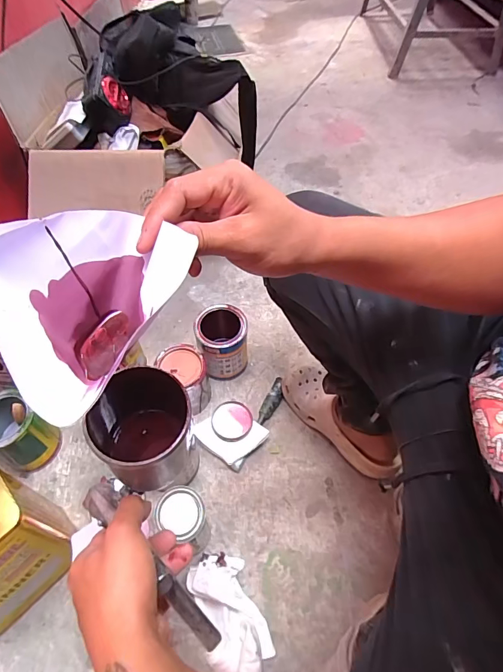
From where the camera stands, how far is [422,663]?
0.278m

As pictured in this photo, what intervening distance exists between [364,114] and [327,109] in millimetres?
151

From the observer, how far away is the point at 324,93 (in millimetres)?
1626

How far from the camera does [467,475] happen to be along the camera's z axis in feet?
1.162

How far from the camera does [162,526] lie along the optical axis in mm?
535

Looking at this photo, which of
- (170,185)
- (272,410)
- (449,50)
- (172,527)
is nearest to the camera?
(170,185)

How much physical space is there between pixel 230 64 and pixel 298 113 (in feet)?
2.525

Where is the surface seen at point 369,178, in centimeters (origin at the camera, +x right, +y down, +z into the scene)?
(37.5, -51.9, 126.3)

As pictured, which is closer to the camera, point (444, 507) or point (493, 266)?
point (493, 266)

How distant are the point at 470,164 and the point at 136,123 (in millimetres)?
1083

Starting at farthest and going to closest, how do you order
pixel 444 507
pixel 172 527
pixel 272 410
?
pixel 272 410 → pixel 172 527 → pixel 444 507

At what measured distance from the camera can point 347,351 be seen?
1.609 ft

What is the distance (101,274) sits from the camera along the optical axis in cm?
23.0

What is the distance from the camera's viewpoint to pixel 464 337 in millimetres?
420

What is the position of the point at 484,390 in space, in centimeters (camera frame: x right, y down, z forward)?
(18.2, 4.1, 33.0)

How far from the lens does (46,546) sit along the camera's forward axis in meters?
0.511

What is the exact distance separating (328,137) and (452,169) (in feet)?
1.407

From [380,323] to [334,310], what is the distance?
0.057m

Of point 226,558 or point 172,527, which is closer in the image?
point 172,527

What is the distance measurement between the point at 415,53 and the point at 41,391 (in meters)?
2.204

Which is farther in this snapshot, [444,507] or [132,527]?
[444,507]

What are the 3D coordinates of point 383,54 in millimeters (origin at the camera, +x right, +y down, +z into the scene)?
(644, -1400, 1886)

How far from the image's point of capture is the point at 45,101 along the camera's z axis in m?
0.791
